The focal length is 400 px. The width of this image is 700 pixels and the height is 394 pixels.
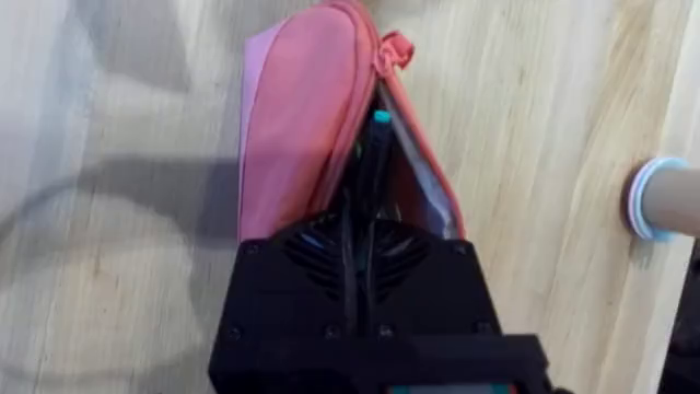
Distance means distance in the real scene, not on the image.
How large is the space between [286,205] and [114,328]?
13.7 cm

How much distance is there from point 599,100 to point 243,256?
339mm

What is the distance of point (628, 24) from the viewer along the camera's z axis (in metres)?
0.351

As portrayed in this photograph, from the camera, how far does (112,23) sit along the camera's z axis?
224 mm

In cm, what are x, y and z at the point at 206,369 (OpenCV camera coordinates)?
(-9.6, 11.6, 25.9)

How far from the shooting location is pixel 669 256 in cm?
40.3

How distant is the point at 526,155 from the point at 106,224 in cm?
30.6

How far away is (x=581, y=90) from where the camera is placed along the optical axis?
1.119 ft

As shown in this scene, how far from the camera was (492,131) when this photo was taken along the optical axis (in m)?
0.316

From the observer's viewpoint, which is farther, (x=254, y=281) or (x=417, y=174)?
(x=417, y=174)

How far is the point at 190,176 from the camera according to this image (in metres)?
0.245

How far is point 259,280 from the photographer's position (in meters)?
0.144

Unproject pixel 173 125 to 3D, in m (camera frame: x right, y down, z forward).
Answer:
(-0.108, -0.039, 0.239)

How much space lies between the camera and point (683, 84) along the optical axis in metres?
0.382

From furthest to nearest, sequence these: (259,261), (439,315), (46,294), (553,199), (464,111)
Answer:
(553,199) → (464,111) → (46,294) → (259,261) → (439,315)

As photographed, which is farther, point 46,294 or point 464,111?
point 464,111

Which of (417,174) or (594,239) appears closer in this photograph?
(417,174)

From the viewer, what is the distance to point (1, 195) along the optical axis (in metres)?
0.214

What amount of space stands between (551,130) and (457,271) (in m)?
0.240

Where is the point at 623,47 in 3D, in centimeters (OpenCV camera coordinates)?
(23.7, -12.7, 35.2)

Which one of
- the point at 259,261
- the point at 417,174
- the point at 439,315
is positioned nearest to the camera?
the point at 439,315

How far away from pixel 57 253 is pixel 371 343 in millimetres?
207

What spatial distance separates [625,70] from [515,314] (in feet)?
0.778
